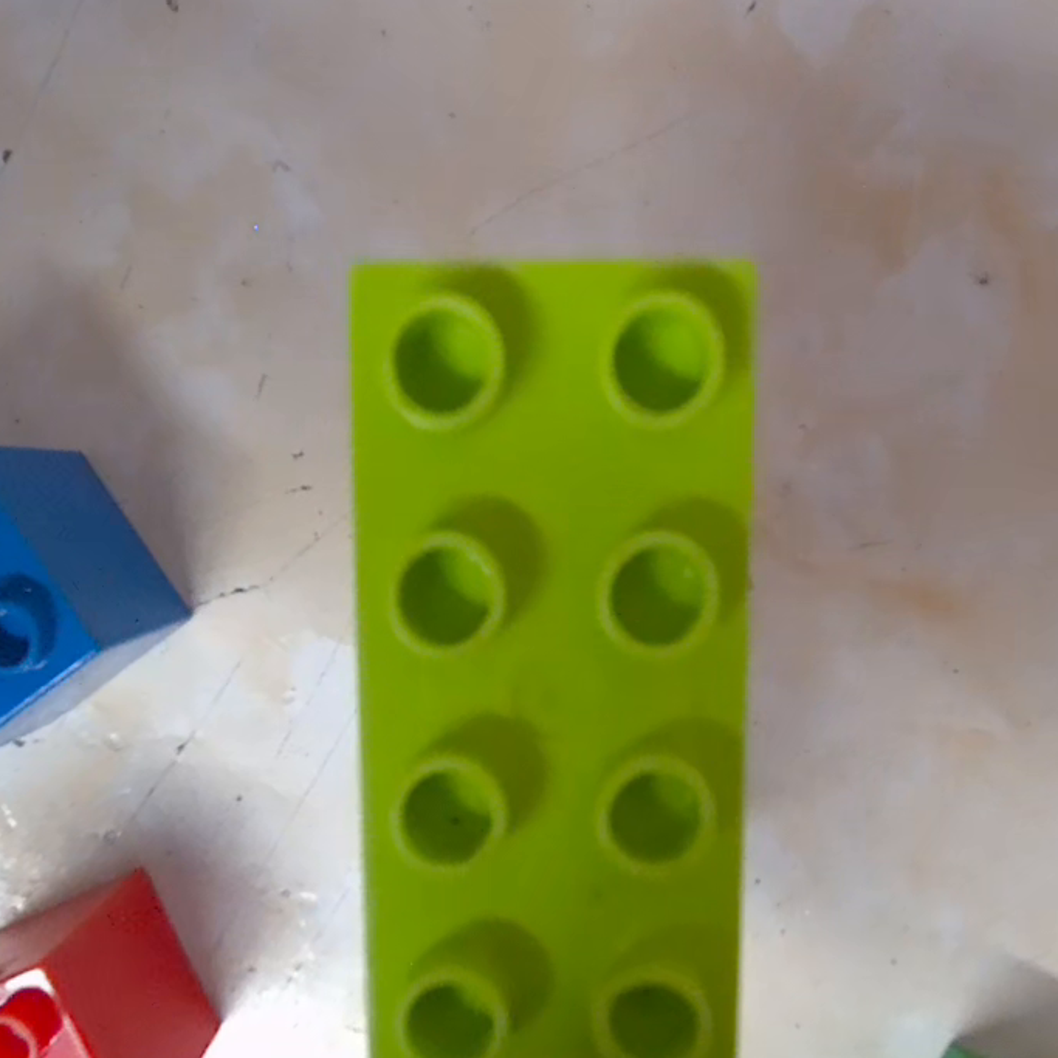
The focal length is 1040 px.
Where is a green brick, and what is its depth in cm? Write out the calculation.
Pixel: (555, 392)
Endpoints: (360, 678), (744, 678)
Size in pixels = 744 − 360 = 384 px
Real size ≈ 3.0 cm
Depth = focal length × real size / size in pixels = 1040 × 3.0 / 384 = 8.1 cm
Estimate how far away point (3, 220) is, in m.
0.169
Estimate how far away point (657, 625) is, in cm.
8.1
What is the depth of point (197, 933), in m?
0.188
